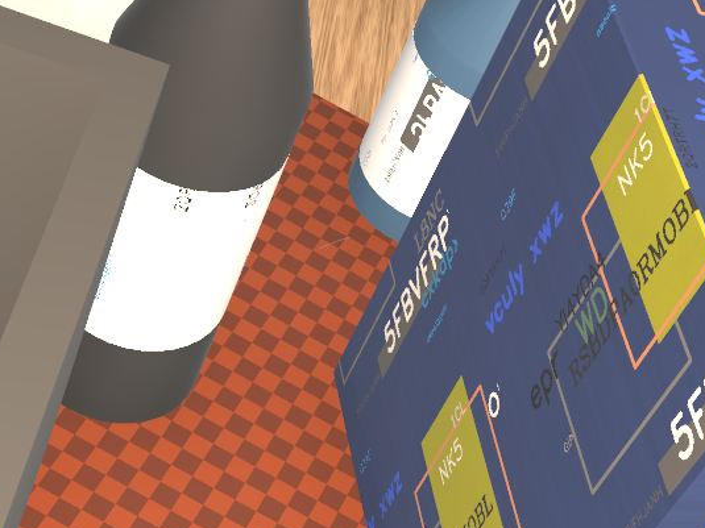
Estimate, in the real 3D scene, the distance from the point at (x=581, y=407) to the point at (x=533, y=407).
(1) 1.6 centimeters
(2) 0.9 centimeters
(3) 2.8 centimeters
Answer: 3
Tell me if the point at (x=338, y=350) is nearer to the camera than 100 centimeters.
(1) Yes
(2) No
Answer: 1
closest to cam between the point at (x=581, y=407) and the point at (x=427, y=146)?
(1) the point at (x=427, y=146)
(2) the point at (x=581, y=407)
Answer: 2
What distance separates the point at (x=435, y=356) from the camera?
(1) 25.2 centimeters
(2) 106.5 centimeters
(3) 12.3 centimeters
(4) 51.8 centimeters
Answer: 4
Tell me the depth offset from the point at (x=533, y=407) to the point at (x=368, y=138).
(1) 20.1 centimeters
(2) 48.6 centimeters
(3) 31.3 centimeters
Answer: 1
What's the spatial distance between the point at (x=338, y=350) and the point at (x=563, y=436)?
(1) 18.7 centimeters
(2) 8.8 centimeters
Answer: 1
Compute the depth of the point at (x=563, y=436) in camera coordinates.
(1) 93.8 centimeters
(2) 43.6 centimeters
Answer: 2
